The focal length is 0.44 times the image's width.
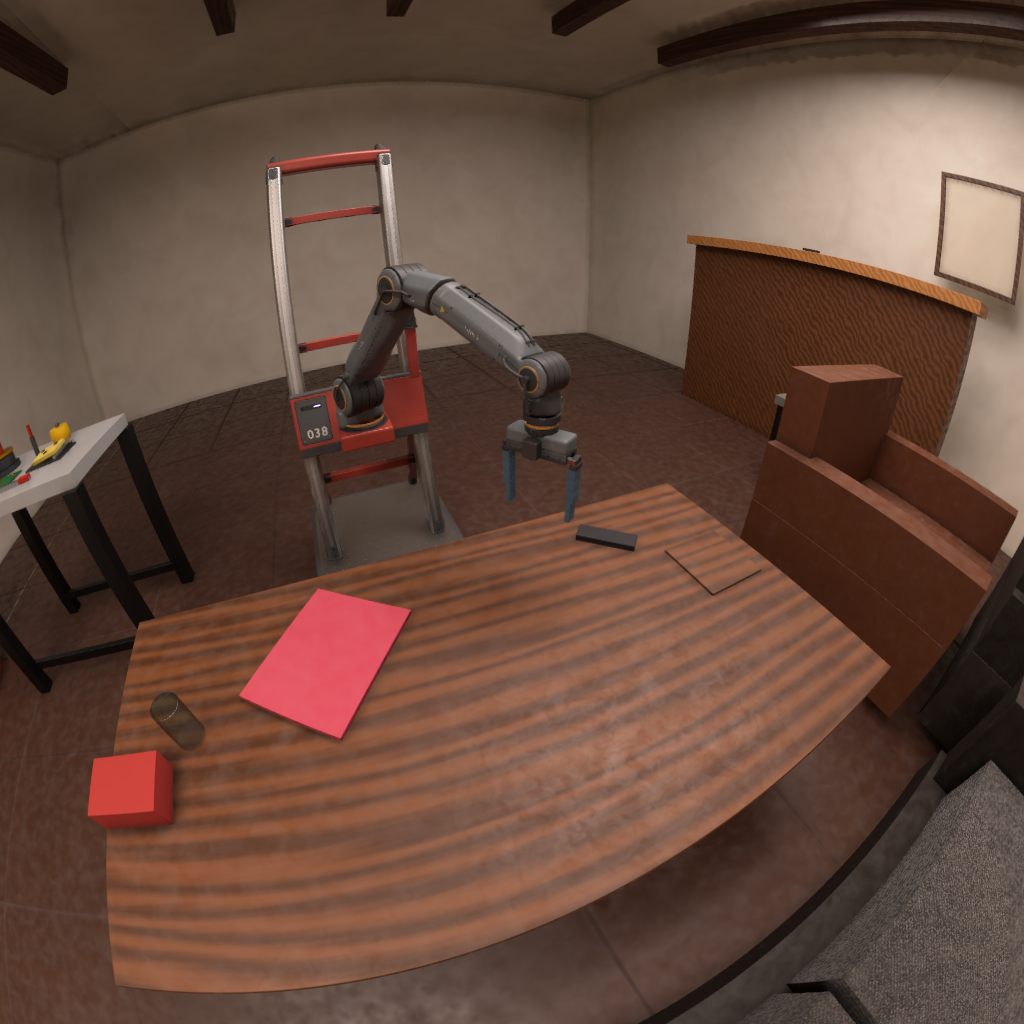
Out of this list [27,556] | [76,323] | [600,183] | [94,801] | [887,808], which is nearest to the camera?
[94,801]

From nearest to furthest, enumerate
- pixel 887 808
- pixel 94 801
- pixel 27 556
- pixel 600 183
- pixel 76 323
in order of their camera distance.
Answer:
pixel 94 801 → pixel 887 808 → pixel 27 556 → pixel 76 323 → pixel 600 183

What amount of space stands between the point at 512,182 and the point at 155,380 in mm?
4515

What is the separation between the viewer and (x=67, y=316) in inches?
104.52

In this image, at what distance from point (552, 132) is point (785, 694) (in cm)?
577.7

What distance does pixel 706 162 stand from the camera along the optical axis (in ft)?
9.600

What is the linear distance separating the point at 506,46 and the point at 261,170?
260.8cm

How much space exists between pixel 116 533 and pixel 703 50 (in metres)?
5.185

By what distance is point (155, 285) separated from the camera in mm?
3169

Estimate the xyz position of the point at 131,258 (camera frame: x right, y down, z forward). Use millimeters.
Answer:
(-3851, -2566, 2884)

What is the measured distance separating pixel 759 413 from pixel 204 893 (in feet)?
11.502

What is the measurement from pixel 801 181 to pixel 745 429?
80.94 inches

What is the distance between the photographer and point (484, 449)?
2617 mm

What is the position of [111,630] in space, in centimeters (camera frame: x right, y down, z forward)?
(-172.5, 51.0, 135.3)

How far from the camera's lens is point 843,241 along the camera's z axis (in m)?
2.164

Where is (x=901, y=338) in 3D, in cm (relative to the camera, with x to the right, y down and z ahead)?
(209.4, -93.3, 165.6)

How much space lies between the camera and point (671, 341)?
13.832 feet

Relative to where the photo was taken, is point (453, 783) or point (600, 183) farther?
point (600, 183)

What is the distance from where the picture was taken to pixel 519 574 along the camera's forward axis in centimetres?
101.2

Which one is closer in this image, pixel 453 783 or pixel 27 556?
pixel 453 783

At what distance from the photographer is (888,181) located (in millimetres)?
1625

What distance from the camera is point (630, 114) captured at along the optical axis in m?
3.405

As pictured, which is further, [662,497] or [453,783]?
[662,497]
